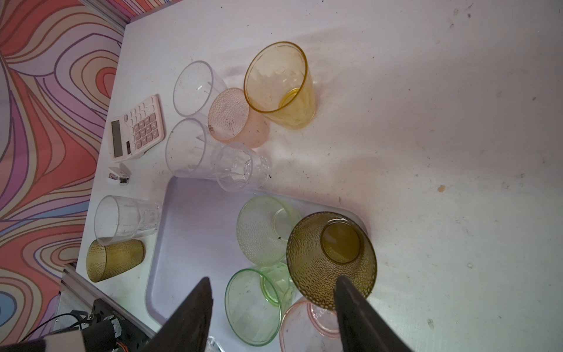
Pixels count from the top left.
Which way should I jog the tool to line it up with the tray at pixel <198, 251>, left or right?

left

To grab the small tumbler at pixel <126, 218>, do I steer left or right?

left

Along the direction of approach, how far does the small tumbler at pixel <126, 218> lie ahead of the tips? (in inches) Digits only.

8.8

Report the depth value at the tray. (in inches) Digits only.

14.3

